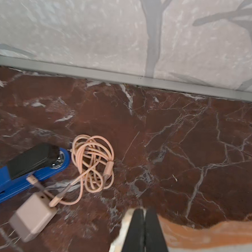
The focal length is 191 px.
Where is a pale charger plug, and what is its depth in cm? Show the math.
Position in the image: (31, 221)
Opposite edges: (21, 204), (44, 227)
Apparent size = √((44 − 21)² + (227 − 204)²) = 33 px
True size ≈ 4.4 cm
Depth = focal length × true size / apparent size = 191 × 4.4 / 33 = 25.5 cm
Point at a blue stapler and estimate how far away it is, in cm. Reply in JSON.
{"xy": [7, 178], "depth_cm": 26.2}
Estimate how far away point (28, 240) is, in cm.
26.1
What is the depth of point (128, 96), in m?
0.378
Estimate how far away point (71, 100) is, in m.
0.367
